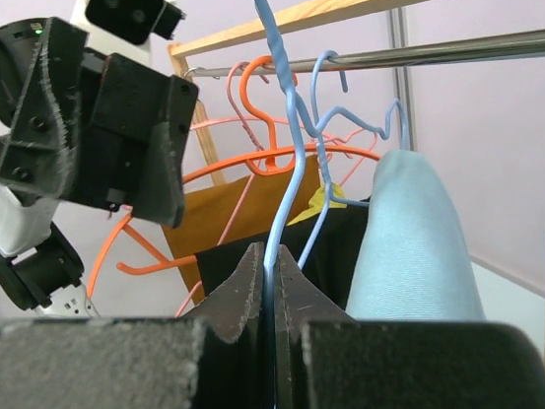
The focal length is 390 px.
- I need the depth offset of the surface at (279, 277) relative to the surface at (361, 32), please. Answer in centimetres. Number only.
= -76.3
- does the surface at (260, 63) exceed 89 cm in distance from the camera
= nope
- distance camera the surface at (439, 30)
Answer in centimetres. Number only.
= 76.3
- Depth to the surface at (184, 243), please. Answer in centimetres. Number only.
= 59.8
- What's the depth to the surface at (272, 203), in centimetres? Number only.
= 63.7
